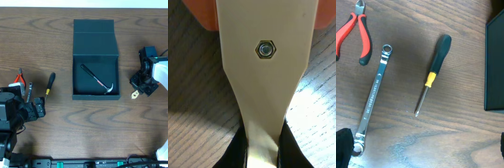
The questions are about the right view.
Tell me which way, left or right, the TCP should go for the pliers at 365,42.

left

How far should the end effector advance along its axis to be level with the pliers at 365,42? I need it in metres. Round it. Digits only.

0.16

